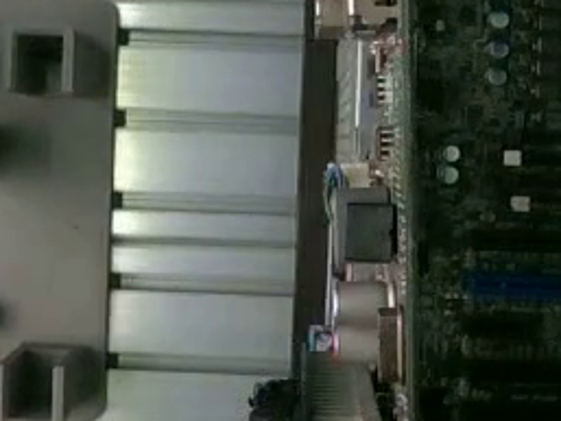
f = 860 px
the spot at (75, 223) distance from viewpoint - 0.419 meters
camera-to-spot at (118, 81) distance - 0.418 meters
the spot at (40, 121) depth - 0.415 meters
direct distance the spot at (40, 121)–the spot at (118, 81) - 0.042 meters
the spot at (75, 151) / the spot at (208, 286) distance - 0.092 meters
